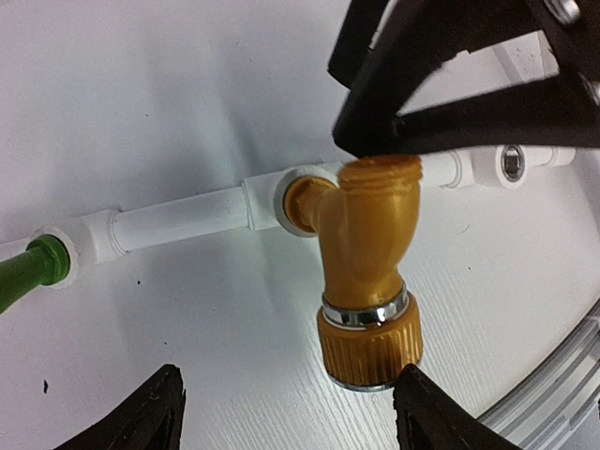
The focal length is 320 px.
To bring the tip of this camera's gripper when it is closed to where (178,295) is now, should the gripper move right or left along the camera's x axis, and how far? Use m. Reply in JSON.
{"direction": "left", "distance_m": 0.076}

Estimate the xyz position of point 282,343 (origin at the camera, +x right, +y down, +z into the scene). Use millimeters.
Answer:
(-6, 81, 199)

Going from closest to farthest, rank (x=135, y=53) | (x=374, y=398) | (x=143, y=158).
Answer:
(x=374, y=398), (x=143, y=158), (x=135, y=53)

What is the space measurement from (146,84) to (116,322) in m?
0.188

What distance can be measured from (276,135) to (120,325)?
6.97 inches

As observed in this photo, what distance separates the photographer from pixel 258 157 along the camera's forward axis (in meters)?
0.225

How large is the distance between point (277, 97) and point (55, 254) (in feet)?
0.624

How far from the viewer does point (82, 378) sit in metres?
0.179

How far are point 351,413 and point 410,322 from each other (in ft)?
0.472

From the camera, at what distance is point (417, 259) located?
21.8cm

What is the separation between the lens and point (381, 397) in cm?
19.5

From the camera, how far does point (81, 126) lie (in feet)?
0.723

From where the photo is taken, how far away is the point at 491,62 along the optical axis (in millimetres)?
275

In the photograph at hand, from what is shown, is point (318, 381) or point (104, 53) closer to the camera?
point (318, 381)

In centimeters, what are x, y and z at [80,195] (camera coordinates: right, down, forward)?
(-16.3, -1.8, 20.8)

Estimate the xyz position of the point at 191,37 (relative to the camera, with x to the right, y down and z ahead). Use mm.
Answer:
(-91, -164, 247)

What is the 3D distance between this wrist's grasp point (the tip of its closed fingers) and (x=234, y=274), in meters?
0.120

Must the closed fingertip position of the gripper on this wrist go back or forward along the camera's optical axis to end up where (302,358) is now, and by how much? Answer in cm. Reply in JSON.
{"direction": "forward", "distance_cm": 10.4}

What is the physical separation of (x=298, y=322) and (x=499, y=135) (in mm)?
170

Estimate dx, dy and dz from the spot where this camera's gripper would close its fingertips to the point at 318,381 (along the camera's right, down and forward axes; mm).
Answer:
(17, 56, 101)

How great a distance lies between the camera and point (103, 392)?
178 millimetres

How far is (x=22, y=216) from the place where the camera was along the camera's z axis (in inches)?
7.86

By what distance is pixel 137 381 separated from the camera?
18.3 cm

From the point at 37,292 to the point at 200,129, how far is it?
18.3cm

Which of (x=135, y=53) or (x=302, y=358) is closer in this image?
(x=302, y=358)

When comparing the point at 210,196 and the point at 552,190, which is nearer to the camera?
the point at 210,196

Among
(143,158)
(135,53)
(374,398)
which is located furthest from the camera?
(135,53)
